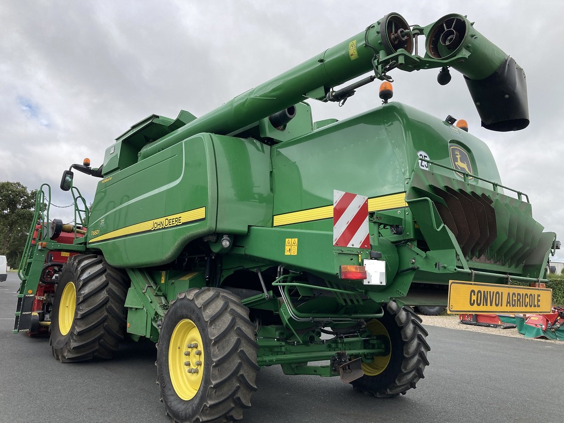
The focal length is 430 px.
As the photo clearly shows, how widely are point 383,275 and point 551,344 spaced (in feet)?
32.9

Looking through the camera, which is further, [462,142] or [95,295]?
[95,295]

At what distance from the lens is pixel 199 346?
146 inches

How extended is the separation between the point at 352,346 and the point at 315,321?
826 mm

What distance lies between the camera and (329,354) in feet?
13.6

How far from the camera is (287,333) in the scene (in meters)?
4.11

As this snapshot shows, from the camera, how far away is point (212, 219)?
3957mm

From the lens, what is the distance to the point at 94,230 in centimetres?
641

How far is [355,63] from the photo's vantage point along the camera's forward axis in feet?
11.3

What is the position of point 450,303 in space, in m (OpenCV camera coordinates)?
(1.12, 0.61, 2.83)

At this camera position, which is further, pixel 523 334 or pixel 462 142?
pixel 523 334

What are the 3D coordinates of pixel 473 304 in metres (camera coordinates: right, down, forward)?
(1.33, 0.65, 2.98)

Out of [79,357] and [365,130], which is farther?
[79,357]

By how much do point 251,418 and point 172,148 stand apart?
286cm

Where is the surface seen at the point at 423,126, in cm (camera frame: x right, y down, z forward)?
(118, -71, 358)

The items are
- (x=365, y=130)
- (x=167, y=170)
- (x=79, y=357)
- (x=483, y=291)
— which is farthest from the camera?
(x=79, y=357)

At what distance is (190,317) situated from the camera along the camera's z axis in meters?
3.76

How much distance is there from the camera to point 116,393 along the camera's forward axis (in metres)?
4.46

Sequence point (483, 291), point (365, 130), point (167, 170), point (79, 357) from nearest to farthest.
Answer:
point (483, 291), point (365, 130), point (167, 170), point (79, 357)

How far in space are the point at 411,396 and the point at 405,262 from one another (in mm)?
2586

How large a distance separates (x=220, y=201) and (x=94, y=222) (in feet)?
10.8

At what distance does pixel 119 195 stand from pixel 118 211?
239mm

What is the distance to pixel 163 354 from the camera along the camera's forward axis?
4008mm
